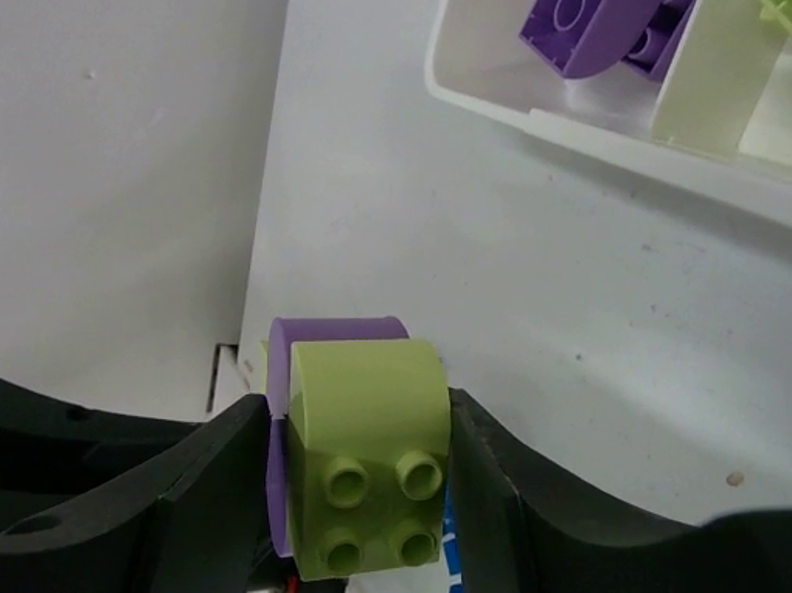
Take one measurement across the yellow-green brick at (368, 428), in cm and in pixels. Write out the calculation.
Physical size ~ 5.0 cm
Opposite edges: (368, 340), (368, 570)
Size in pixels = 570 - 340 = 230 px
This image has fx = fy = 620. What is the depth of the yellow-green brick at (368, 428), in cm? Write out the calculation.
Depth = focal length * physical size / size in pixels = 620 * 5.0 / 230 = 13.5 cm
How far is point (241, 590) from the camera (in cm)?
11.7
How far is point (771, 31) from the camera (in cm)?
15.8
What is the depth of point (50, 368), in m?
0.676
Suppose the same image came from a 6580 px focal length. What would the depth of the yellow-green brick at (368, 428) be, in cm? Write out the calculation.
Depth = focal length * physical size / size in pixels = 6580 * 5.0 / 230 = 143.0 cm
